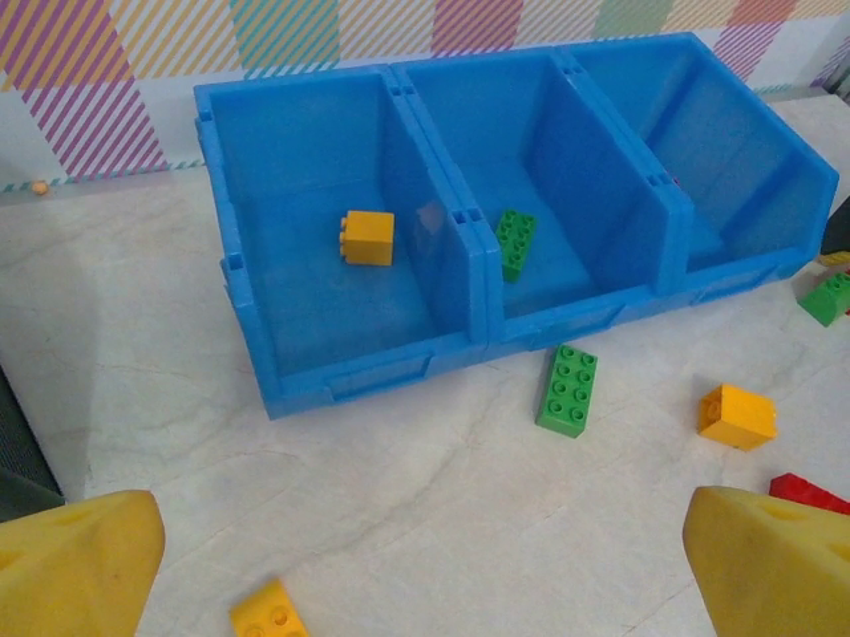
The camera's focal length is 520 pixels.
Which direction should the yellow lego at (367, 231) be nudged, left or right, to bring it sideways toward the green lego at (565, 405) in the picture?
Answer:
right
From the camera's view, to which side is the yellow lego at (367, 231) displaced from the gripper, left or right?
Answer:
left
